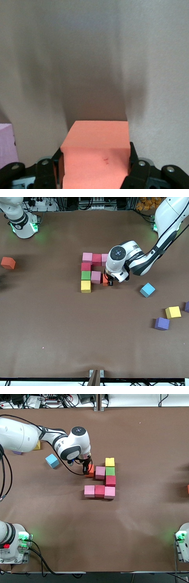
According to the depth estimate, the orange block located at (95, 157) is 12.3 centimetres from the camera.
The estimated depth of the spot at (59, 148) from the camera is 14.1 centimetres.
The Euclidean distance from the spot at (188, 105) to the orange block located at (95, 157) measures 11.7 centimetres.
